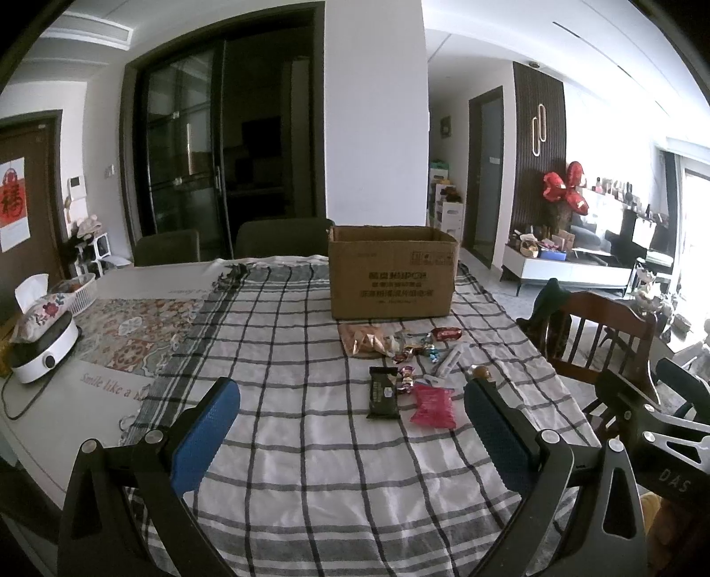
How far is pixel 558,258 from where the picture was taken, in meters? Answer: 1.98 m
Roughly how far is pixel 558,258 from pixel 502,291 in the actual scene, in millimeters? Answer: 664 mm
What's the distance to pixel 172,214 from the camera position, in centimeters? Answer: 161 cm
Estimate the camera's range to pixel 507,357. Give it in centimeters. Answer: 40 cm
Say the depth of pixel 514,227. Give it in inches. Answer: 90 in
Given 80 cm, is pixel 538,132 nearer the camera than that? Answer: no
